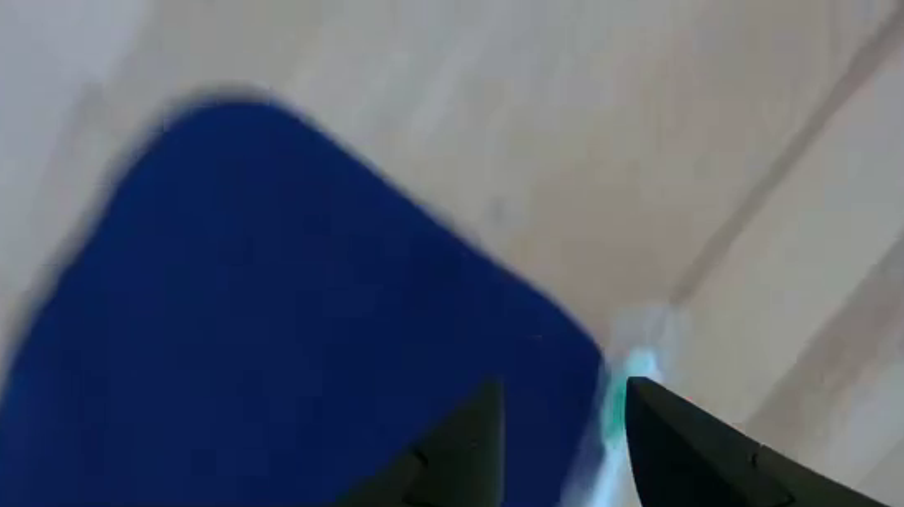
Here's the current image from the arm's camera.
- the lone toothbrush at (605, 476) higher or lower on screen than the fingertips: lower
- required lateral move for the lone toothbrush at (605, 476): right
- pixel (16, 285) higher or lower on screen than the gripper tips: higher
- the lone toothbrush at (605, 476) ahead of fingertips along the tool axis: 6cm
